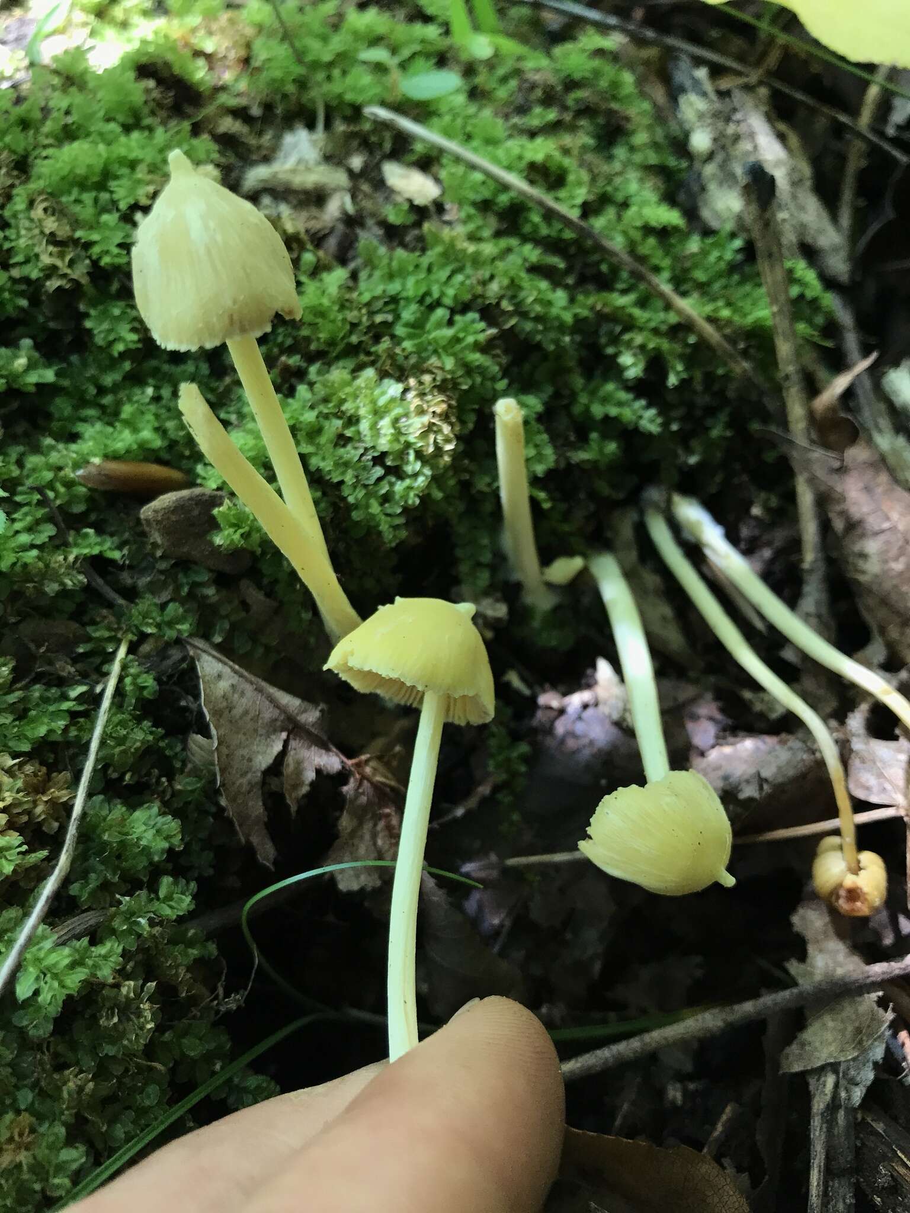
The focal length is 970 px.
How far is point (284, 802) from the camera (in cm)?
12.7
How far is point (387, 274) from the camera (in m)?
0.147
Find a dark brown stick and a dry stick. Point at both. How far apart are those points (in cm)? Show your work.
Dark brown stick: pixel (579, 230), depth ≈ 15.2 cm
Dry stick: pixel (790, 375), depth ≈ 15.1 cm
Offset across the image ≈ 4.0 cm
Depth offset = 15.2 - 15.1 = 0.1 cm
Straight-line distance = √(offset across the image² + depth offset²) = √(4.0² + 0.1²) = 4.0 cm
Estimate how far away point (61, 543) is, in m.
0.125
